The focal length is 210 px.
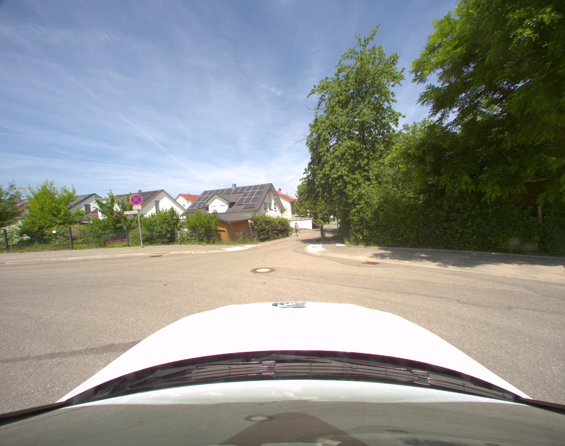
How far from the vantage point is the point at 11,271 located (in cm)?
720

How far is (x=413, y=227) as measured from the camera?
351 inches

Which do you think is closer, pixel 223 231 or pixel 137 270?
pixel 137 270

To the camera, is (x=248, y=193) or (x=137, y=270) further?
(x=248, y=193)

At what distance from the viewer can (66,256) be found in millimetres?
9621

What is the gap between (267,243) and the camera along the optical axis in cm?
1634

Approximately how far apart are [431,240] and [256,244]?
10.7 m

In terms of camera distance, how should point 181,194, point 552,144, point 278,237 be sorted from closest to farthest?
point 552,144, point 278,237, point 181,194

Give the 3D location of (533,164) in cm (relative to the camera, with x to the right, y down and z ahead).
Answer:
(688, -159, 588)

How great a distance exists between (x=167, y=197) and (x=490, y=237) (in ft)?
142

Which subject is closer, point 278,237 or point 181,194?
point 278,237

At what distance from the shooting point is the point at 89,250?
1085cm

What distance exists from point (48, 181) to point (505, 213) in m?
23.6

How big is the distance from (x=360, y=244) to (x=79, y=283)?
10531 mm

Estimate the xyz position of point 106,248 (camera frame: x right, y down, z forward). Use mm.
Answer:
(-9950, 1451, 11719)

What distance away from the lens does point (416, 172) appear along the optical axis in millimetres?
7458

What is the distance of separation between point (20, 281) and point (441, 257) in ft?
41.9

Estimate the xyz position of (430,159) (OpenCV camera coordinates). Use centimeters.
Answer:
(485, -206, 711)

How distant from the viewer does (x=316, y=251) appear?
33.6ft

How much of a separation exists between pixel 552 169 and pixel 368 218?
587cm

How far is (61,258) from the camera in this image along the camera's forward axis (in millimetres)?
9187

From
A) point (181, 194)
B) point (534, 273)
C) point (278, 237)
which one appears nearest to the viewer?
point (534, 273)

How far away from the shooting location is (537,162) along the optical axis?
6443mm
